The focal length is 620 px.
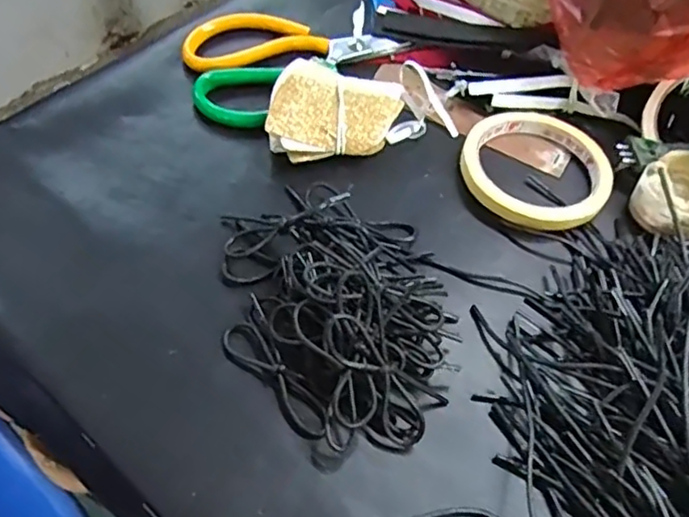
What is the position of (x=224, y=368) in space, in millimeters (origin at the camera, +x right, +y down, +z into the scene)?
(-61, 57, 318)

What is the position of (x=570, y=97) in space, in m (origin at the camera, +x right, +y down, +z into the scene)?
(0.155, -0.110, 0.423)

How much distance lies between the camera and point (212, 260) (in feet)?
1.16

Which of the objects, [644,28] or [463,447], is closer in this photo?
[463,447]

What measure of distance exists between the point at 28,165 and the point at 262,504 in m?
0.24

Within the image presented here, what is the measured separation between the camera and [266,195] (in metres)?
0.38

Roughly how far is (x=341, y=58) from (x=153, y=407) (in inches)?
10.63

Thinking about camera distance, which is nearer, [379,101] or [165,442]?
[165,442]

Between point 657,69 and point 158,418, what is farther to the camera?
point 657,69

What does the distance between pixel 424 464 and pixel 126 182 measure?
23.8 cm

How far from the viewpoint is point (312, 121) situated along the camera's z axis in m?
0.39

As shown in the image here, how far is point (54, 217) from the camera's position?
0.36 metres

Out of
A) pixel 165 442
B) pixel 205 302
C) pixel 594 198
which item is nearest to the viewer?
pixel 165 442

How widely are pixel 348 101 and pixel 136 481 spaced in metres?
0.25

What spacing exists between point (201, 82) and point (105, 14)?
107.6cm

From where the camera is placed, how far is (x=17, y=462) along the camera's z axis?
0.37 metres

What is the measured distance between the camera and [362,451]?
0.30m

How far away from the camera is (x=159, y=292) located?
34.0cm

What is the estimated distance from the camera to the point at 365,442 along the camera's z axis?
30.2 centimetres

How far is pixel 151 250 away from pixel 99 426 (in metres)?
0.10

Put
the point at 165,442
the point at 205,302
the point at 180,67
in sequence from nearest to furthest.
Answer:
the point at 165,442, the point at 205,302, the point at 180,67

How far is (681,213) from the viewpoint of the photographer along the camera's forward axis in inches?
14.40

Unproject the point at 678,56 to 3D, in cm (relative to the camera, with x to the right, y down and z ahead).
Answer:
(21.3, -12.8, 39.5)
